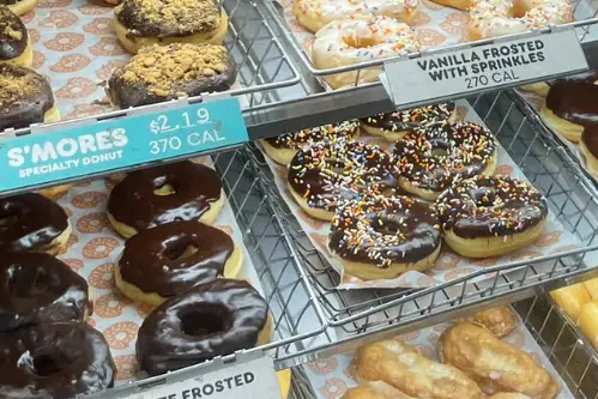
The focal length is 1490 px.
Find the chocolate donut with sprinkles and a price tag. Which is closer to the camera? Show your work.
Chocolate donut with sprinkles: pixel (385, 236), depth ~ 119.2 cm
Price tag: pixel (110, 144), depth ~ 94.9 cm
Compare the depths: 94.9 < 119.2
Answer: price tag
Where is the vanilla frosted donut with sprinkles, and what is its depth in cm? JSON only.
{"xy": [360, 47], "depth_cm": 120.8}
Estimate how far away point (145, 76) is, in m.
1.114
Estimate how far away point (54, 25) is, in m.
1.219
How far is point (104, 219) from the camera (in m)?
1.254
